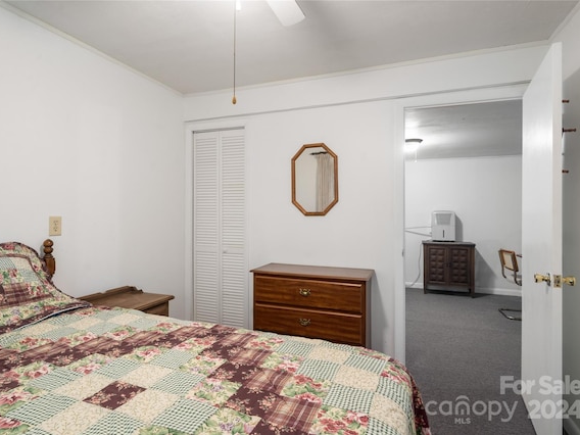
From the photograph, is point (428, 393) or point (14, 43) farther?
point (428, 393)

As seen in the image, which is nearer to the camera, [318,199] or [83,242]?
[83,242]

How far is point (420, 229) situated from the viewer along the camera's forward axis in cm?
630

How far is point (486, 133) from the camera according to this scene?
4293 millimetres

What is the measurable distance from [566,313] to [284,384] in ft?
6.42

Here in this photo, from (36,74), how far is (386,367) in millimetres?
2485

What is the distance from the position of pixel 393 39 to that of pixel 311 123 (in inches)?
37.0

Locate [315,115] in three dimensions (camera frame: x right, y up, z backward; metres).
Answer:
(0.22, 0.90, -2.99)

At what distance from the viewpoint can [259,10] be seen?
193cm

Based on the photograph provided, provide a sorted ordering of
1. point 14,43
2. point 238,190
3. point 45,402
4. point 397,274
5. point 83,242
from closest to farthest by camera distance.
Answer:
1. point 45,402
2. point 14,43
3. point 83,242
4. point 397,274
5. point 238,190

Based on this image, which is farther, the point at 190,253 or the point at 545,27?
the point at 190,253

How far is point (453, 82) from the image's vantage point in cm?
256

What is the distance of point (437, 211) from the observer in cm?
590

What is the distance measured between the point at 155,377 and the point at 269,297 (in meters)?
1.57

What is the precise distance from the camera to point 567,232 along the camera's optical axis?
207cm

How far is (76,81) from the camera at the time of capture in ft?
7.35

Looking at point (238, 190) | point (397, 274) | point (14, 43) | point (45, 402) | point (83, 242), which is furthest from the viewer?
point (238, 190)

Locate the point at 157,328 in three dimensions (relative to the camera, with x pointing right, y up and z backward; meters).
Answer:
(-0.62, -0.51, -1.53)

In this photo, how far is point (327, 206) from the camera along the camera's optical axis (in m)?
2.94

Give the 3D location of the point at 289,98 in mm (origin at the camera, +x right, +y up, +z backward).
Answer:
(-8, 1071, -3017)

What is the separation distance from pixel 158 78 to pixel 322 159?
1.62 meters

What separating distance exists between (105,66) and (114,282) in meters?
1.64

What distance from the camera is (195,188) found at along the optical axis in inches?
135
